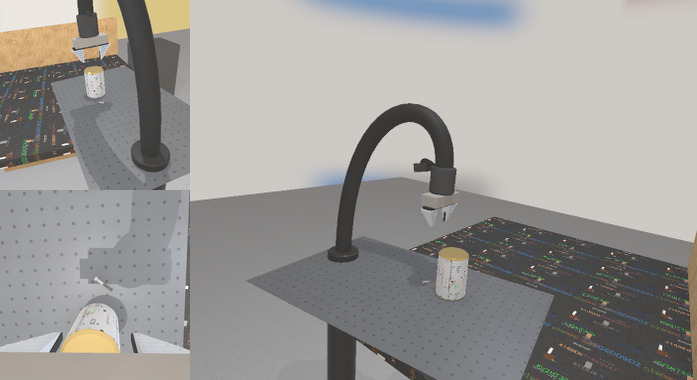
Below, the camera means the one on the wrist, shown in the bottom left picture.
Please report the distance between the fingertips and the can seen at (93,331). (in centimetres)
6.4

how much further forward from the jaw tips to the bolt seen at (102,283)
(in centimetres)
15.9

